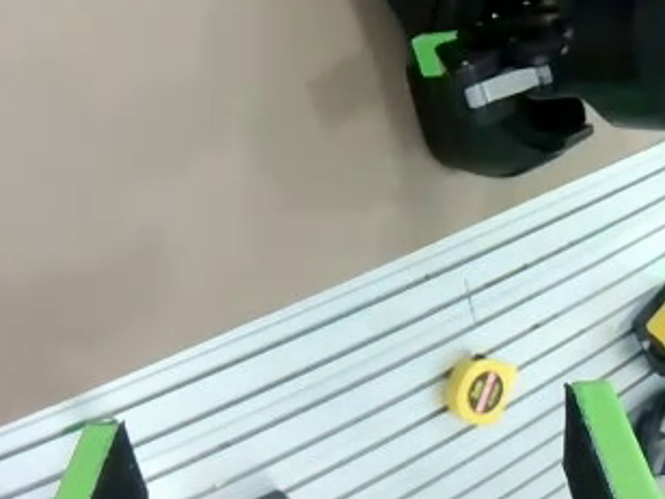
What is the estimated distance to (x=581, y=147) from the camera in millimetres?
537

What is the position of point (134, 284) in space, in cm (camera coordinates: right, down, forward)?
(-10.4, 1.9, 40.5)

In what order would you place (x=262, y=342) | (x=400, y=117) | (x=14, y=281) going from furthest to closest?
1. (x=262, y=342)
2. (x=400, y=117)
3. (x=14, y=281)

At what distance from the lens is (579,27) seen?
0.940 feet

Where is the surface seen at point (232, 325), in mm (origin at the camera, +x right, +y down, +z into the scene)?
(-56, 42, 433)

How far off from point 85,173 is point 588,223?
1.678ft

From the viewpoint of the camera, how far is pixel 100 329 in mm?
399

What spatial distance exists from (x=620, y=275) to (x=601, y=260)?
0.111 ft

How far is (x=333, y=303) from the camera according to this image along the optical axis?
24.48 inches

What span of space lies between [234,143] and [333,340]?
0.246 m

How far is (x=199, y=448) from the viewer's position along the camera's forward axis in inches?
22.92

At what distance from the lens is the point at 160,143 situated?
1.322 feet

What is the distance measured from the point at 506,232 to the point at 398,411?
7.28 inches

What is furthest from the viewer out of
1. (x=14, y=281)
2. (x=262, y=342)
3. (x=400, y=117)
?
(x=262, y=342)

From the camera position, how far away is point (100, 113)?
1.266ft

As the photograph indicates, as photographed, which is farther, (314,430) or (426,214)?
(314,430)

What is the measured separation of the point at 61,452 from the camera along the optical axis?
534 millimetres

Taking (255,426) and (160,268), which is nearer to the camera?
(160,268)

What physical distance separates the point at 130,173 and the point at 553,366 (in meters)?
0.491

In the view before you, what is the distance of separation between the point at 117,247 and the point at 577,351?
0.508m

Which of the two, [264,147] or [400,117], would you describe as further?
[400,117]

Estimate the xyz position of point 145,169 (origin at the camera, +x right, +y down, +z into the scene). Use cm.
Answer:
(-9.7, -4.1, 40.1)

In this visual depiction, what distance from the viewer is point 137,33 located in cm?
38.9
